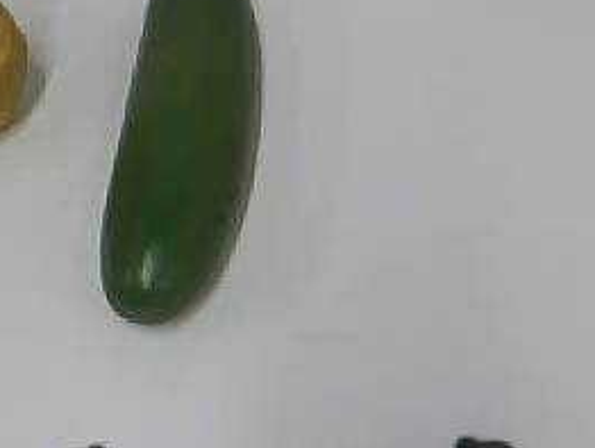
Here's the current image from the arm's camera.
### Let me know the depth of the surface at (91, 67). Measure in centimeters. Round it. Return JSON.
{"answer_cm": 47}

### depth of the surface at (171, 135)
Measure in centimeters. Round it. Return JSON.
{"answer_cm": 39}

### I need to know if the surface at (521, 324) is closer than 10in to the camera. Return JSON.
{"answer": false}

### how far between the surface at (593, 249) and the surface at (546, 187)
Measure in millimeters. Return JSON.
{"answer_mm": 33}

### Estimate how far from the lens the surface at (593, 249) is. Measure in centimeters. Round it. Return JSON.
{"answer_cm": 43}

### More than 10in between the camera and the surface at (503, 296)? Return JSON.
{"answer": true}

